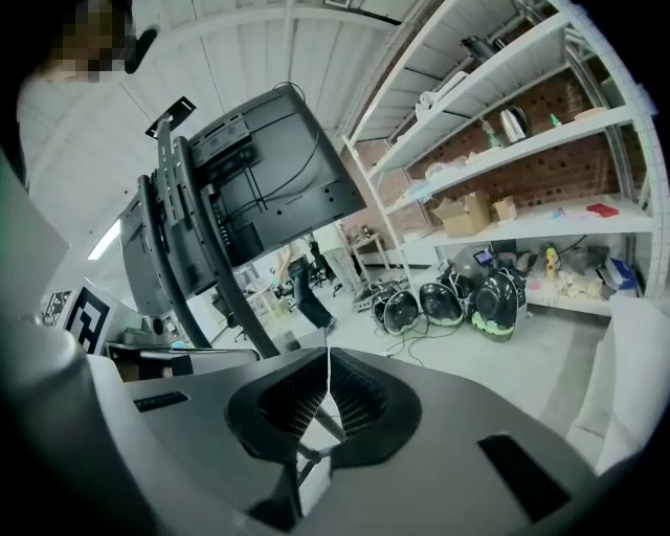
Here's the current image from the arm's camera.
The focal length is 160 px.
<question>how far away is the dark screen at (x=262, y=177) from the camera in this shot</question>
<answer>0.45 m</answer>
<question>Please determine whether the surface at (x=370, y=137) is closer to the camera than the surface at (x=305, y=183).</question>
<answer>no</answer>
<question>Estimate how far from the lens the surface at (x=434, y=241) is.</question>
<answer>1.20 m</answer>
